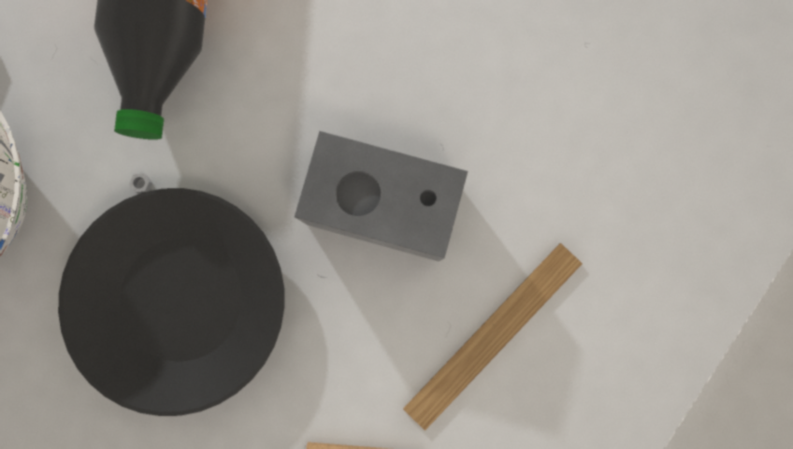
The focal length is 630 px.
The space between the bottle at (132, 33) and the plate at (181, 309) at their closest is 34 millimeters.
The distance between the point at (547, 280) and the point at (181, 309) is 258 millimeters.
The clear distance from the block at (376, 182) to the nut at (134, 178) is 116 millimeters.
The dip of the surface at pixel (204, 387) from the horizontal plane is 33 deg.
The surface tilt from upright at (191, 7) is 24 deg.
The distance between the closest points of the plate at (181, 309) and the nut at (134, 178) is 15 millimeters.
